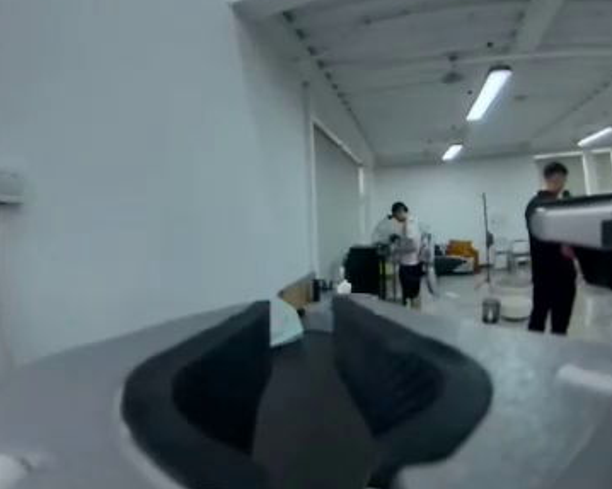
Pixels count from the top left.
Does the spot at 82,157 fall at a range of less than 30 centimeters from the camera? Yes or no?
no
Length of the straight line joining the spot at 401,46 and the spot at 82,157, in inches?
91.3 inches
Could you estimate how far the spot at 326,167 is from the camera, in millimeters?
3000 millimeters
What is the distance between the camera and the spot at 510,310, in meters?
2.873 meters
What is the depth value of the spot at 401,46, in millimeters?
1663 millimeters
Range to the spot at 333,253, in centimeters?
329.9 centimeters
